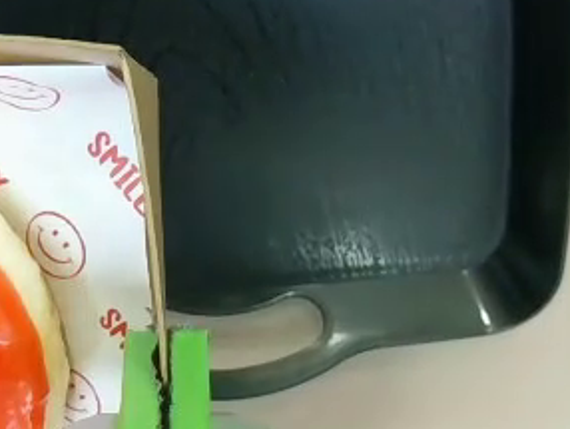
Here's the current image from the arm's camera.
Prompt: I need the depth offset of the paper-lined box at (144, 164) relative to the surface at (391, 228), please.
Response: -16.2 cm

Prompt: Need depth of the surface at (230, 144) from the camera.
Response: 28.4 cm

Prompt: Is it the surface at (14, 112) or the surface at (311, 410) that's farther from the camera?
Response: The surface at (311, 410)

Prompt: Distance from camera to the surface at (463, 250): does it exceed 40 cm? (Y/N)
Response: N

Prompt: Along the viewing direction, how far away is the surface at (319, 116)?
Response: 28.2 cm

